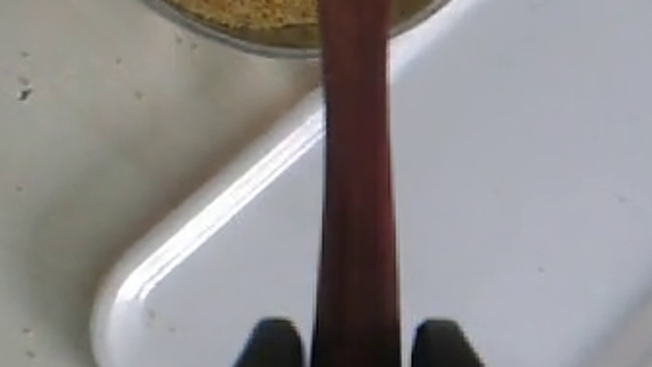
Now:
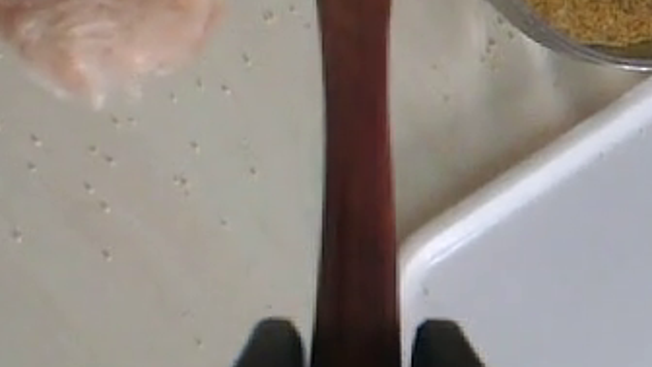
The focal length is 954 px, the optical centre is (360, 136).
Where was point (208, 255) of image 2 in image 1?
out of view
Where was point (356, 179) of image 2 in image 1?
moved
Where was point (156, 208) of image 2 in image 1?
out of view
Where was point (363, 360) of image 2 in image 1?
on the gripper
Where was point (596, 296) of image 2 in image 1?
hidden
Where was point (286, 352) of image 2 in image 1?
on the gripper
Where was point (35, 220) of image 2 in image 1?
out of view
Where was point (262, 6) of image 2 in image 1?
out of view
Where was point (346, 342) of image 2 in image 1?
on the gripper
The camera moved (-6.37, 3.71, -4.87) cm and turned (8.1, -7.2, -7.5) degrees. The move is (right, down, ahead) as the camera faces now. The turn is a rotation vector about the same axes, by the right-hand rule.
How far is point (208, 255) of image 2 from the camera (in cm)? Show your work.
Match in image 1: out of view, so can't triangulate
Depth by eye ≈ 33.1 cm
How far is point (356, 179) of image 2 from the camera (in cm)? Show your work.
Match in image 1: it moved, so can't triangulate
Depth by eye ≈ 10.7 cm
